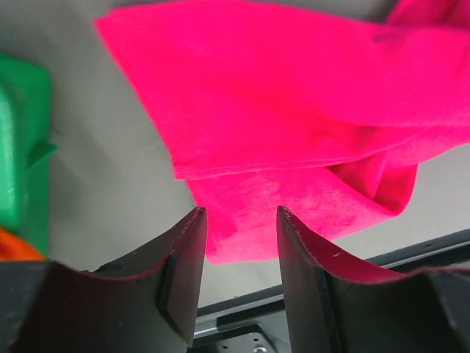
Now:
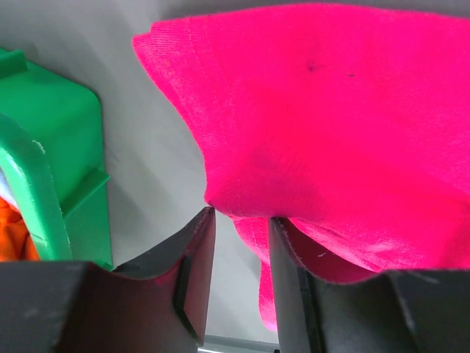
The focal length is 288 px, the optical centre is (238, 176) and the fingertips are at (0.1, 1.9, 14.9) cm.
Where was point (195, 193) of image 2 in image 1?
[139, 159]
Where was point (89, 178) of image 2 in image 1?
[39, 145]
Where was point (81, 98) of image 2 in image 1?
[35, 77]
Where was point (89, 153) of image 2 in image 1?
[41, 122]
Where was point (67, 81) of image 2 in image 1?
[19, 63]
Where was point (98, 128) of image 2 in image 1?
[47, 102]
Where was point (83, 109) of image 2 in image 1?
[36, 87]
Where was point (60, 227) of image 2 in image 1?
[22, 184]
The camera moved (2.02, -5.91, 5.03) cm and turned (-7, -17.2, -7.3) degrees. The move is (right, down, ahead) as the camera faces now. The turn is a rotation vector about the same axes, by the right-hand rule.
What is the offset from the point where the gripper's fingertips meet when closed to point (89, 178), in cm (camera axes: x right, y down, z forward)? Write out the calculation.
Same point in image 1: (39, 145)
Lens distortion: small
Without the rotation = (39, 145) rotated by (7, 17.2, 7.3) degrees = (151, 98)
Shift in y = 98 - 178 = -80 px
Pixels from centre = 98 - 176 = -78 px
Depth = (focal length * move down - pixels from centre * move ahead) / shift = (288 * (-5.91) - (-78) * 5.03) / (-80) = (-1702.08 - (-392.34)) / (-80) = -1309.74 / (-80) = 16.4 cm
Right of the camera = (x - centre x) * depth / focal length = (89 - 238) * 16.4 / 288 = -8.5 cm
Down from the camera = (y - centre y) * depth / focal length = (178 - 176) * 16.4 / 288 = 0.1 cm
From the fingertips = (right, down, depth) - fingertips = (-8.5, 0.1, 16.4) - (0.1, 1.9, 14.9) = (-8.6, -1.8, 1.5) cm
Between the fingers? no
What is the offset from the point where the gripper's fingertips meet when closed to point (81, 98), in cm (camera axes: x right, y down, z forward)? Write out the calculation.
Same point in image 1: (35, 77)
Lens distortion: small
Without the rotation = (35, 77) rotated by (7, 17.2, 7.3) degrees = (152, 35)
Shift in x = 152 - 81 = 71 px
Pixels from centre = 152 - 238 = -86 px
Depth = (focal length * move right - pixels from centre * move ahead) / shift = (288 * 2.02 - (-86) * 5.03) / 71 = (581.76 - (-432.58)) / 71 = 1014.34 / 71 = 14.3 cm
Right of the camera = (x - centre x) * depth / focal length = (81 - 238) * 14.3 / 288 = -7.8 cm
Down from the camera = (y - centre y) * depth / focal length = (98 - 176) * 14.3 / 288 = -3.9 cm
From the fingertips = (right, down, depth) - fingertips = (-7.8, -3.9, 14.3) - (0.1, 1.9, 14.9) = (-7.9, -5.8, -0.6) cm
Between the fingers? no
